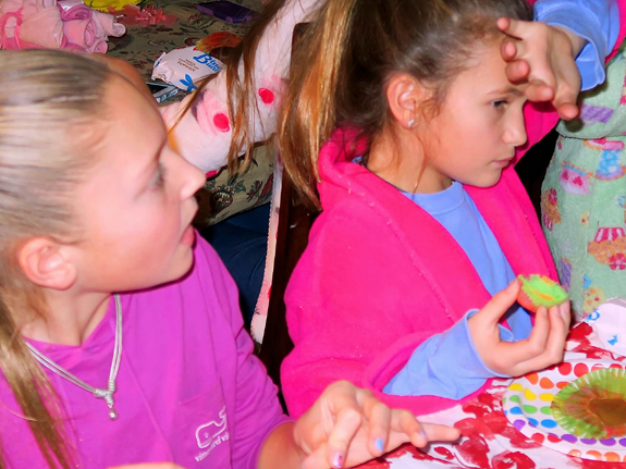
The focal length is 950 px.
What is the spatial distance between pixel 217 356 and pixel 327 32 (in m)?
0.53

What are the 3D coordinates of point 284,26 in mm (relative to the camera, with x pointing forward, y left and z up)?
(1869, 54, 407)

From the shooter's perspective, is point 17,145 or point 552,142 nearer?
point 17,145

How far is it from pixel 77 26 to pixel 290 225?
111 cm

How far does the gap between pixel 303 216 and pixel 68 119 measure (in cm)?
63

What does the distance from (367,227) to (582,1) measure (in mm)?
462

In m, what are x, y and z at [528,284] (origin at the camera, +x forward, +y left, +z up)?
(1.08, -0.25, -0.06)

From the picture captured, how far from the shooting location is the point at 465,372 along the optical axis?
1103mm

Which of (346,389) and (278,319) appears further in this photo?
(278,319)

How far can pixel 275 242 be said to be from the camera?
1.56 m

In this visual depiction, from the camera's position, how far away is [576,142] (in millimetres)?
1689

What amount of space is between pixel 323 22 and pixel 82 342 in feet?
2.05

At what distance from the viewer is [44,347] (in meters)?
1.08

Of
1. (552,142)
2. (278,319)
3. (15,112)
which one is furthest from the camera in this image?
(552,142)

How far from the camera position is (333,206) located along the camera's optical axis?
1348mm

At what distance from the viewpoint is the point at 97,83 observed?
0.99 meters

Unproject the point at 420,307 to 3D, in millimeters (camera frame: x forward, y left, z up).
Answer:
(1317, -151, -102)

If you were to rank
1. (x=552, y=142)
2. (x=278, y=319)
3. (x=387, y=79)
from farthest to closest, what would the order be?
(x=552, y=142) > (x=278, y=319) > (x=387, y=79)

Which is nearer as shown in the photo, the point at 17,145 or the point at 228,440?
the point at 17,145

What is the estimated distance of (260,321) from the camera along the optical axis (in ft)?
5.70

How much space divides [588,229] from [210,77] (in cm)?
79

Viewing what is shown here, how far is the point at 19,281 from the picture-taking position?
1.03 m

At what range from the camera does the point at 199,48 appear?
2.37 metres
